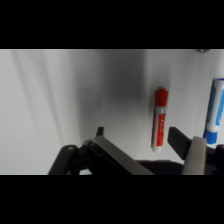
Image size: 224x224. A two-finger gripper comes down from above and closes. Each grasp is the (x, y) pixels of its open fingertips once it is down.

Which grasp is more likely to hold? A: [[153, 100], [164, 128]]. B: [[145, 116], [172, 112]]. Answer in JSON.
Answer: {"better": "B", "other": "too_narrow"}

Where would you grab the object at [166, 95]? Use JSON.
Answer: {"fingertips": [[147, 123], [169, 121]]}

